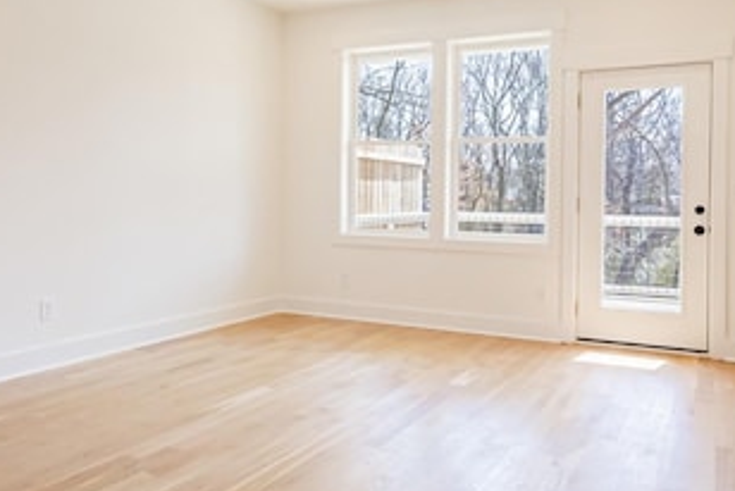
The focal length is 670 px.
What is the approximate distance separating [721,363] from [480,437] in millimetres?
2370

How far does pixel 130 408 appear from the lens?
3487mm

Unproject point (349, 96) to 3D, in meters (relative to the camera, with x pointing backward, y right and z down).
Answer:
(-6.08, -0.15, -1.38)

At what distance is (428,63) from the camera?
18.9 ft

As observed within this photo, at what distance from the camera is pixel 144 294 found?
4935 mm

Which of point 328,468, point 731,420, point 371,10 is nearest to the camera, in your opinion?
point 328,468

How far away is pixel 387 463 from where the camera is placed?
281 cm

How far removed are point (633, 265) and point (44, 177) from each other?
4103 millimetres

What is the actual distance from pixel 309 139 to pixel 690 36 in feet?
10.9

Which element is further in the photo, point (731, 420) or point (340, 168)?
point (340, 168)

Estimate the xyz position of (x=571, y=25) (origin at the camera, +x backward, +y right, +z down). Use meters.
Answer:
(-5.05, 1.60, -1.73)

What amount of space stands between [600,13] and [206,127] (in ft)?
10.6

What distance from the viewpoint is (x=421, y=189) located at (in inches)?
230

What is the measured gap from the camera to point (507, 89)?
214 inches

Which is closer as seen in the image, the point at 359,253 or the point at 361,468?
the point at 361,468

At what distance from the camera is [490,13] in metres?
5.34

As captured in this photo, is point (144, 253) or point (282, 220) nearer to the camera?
point (144, 253)

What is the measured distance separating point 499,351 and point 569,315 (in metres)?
0.70

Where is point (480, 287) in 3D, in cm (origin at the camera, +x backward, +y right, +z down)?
(-549, 95, 33)

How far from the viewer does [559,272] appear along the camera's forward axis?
516 cm

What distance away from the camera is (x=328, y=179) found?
6.16 m

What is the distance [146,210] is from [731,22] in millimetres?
4380

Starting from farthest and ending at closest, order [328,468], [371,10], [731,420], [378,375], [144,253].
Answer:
1. [371,10]
2. [144,253]
3. [378,375]
4. [731,420]
5. [328,468]
